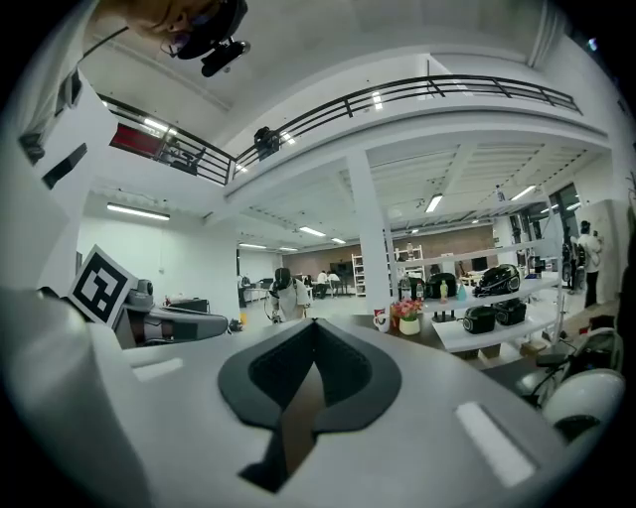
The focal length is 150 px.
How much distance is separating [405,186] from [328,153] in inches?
68.80

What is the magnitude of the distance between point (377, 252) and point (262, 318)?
3.954 meters

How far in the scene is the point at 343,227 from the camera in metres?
4.753

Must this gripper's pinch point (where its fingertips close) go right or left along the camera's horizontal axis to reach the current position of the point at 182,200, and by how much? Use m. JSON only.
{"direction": "left", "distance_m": 2.165}

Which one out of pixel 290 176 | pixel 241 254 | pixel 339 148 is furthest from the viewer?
pixel 241 254

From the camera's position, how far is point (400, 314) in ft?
2.256

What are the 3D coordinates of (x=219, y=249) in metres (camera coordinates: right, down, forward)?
(-2.371, 0.000, 3.297)

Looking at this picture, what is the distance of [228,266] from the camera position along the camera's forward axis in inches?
136.37

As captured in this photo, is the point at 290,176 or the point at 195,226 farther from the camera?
the point at 195,226

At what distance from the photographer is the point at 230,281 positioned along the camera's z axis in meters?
3.445

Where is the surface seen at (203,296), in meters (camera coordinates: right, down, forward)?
(-2.490, 1.031, 2.773)

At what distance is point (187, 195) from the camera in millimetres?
1859

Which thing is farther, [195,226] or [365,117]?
[195,226]

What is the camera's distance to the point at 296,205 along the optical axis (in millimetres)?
2949

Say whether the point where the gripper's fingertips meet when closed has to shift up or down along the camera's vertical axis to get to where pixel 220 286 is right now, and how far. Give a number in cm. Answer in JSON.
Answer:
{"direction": "down", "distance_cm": 82.9}

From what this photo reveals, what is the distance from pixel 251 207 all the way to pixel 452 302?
3335mm

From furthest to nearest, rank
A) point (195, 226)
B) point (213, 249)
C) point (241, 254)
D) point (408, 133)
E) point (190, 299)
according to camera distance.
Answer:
point (241, 254) → point (213, 249) → point (195, 226) → point (190, 299) → point (408, 133)

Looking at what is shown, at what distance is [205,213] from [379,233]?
11.257 ft

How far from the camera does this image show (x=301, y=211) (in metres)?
3.272

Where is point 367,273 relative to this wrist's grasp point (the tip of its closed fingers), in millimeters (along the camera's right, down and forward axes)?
(440, 150, 1123)

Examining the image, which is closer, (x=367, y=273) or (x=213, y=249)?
(x=367, y=273)

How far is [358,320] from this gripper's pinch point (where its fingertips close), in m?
1.020

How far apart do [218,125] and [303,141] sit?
289.4 cm

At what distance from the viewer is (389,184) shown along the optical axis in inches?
90.59

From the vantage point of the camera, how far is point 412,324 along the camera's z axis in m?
0.655

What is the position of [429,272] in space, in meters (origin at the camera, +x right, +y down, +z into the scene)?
(3.710, 0.747, 4.193)

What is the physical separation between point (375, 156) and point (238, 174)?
100.52 inches
